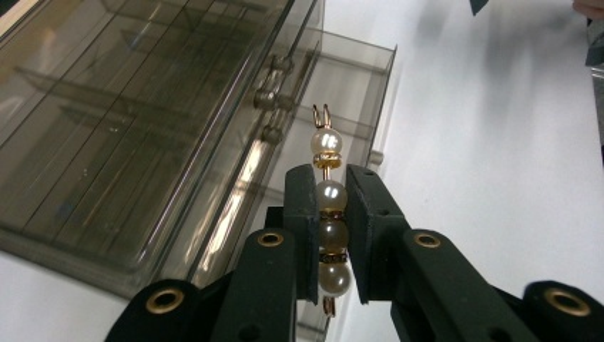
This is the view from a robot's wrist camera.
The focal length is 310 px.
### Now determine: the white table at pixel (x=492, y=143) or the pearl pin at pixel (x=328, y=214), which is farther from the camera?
white table

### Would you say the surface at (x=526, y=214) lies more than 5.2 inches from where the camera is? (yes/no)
Yes

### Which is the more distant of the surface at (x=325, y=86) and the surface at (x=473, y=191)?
surface at (x=325, y=86)

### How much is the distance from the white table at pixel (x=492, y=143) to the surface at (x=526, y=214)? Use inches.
2.4

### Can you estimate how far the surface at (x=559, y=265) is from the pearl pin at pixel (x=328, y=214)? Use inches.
8.3

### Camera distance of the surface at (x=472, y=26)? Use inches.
12.2

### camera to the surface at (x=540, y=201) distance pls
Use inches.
9.1

